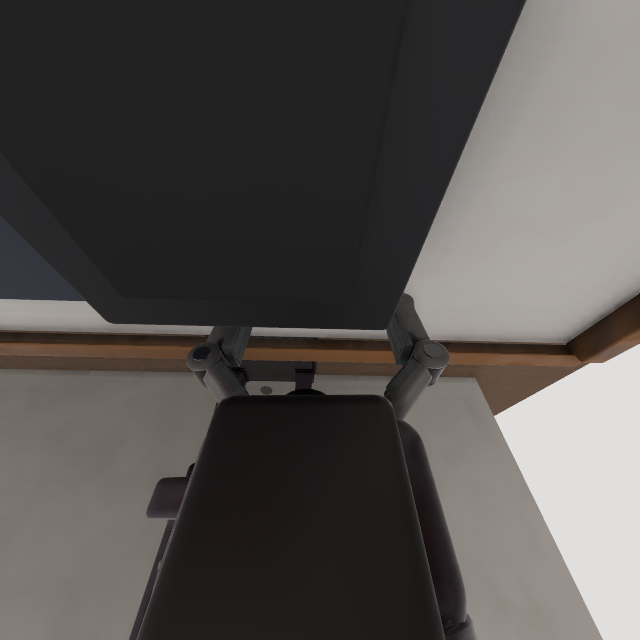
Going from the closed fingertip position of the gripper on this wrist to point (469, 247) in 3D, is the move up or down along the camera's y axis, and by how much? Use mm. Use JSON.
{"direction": "up", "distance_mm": 34}

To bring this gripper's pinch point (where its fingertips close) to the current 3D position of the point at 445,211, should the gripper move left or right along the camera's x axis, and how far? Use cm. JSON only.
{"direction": "right", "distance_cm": 6.5}

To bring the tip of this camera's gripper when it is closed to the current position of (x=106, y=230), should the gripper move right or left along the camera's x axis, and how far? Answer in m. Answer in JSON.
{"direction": "left", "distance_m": 0.030}

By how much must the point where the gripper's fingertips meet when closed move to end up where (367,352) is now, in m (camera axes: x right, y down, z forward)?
(0.041, 0.035, 0.073)

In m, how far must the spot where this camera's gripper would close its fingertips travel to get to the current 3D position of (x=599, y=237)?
0.16

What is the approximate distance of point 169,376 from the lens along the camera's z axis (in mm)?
1699

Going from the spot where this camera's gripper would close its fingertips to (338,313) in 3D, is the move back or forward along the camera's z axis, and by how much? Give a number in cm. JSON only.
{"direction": "back", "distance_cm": 7.1}

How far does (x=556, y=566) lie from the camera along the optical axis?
1122 mm

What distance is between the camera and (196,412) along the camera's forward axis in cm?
153.7

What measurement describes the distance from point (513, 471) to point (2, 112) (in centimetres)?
204.7

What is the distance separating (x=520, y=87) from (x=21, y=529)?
2198 millimetres

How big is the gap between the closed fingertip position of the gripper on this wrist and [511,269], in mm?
126

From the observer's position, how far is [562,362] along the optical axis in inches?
8.09

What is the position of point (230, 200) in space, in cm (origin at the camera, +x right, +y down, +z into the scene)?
(-1.2, -1.6, 3.0)

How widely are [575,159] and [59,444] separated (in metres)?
2.28

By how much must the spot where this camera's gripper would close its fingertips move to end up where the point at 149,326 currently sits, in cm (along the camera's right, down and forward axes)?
(-13.8, 1.3, 6.6)

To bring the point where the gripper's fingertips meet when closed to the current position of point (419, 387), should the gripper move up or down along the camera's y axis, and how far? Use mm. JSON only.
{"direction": "down", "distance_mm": 32}

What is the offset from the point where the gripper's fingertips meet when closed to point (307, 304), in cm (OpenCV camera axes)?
(-0.1, 0.4, -7.3)

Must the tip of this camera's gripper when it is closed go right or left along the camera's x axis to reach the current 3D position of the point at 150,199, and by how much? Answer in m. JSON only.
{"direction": "left", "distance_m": 0.021}

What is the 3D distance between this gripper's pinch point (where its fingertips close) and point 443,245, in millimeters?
81
